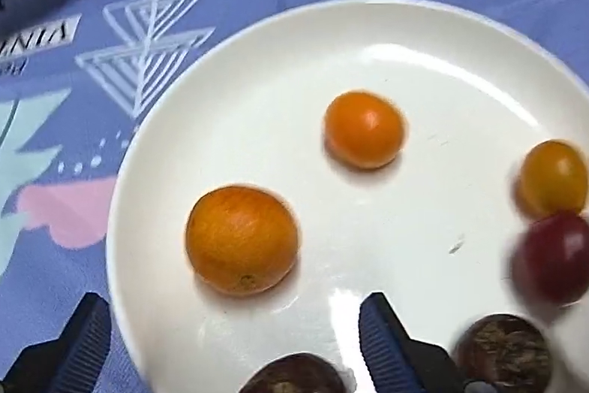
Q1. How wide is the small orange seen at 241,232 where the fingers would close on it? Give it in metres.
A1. approximately 0.044 m

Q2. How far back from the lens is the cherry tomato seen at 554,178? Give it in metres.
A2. approximately 0.164 m

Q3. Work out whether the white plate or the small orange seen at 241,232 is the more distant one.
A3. the white plate

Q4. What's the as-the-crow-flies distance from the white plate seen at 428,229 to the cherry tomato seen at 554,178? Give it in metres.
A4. approximately 0.064 m

